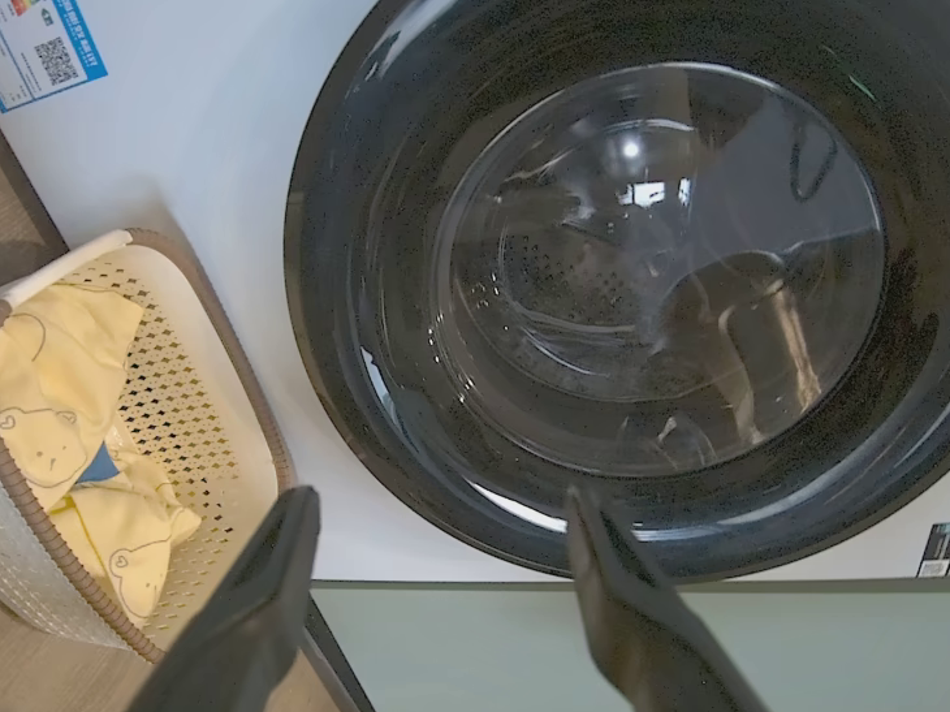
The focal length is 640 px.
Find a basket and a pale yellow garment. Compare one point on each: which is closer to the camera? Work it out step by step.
Basket: at (195, 415), depth ~ 59.7 cm
Pale yellow garment: at (120, 517), depth ~ 50.6 cm
Compare the depths: 50.6 < 59.7
Closer to the camera: pale yellow garment
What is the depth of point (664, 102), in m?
0.390
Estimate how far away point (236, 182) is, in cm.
47.0
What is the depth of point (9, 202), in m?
0.523
